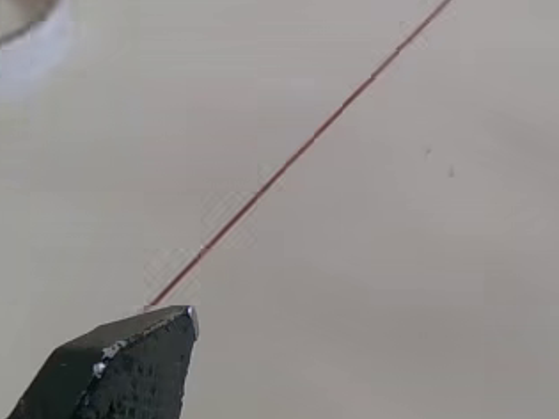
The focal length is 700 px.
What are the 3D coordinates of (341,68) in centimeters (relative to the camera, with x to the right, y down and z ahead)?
(2.3, -5.1, 26.2)

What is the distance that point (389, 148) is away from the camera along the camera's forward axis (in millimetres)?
232

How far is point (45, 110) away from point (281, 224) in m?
0.091

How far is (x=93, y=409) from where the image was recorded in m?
0.068

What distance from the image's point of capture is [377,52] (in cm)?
27.0

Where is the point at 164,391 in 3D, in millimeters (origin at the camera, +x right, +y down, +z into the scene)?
(-14, 23, 87)

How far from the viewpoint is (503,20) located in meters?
0.291

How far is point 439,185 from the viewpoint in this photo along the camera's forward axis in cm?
22.0

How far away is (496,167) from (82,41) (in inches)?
6.06

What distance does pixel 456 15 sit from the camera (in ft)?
0.955

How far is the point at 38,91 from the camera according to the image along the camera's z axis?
9.77 inches

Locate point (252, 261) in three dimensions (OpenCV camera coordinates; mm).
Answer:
(-7, 15, 197)

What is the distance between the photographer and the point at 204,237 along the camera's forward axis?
0.203 m

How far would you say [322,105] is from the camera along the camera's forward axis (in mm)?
246
